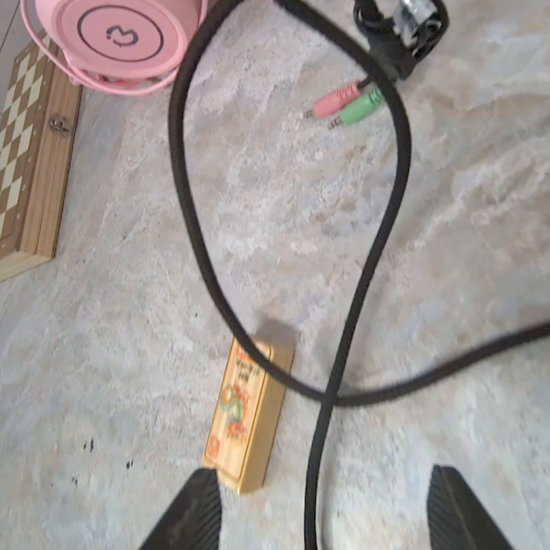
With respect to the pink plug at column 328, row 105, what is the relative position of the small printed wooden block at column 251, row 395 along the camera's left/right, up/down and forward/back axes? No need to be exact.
Left: 0.03 m; down: 0.13 m; back: 0.03 m
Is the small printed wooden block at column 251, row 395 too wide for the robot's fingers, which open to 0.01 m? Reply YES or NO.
YES
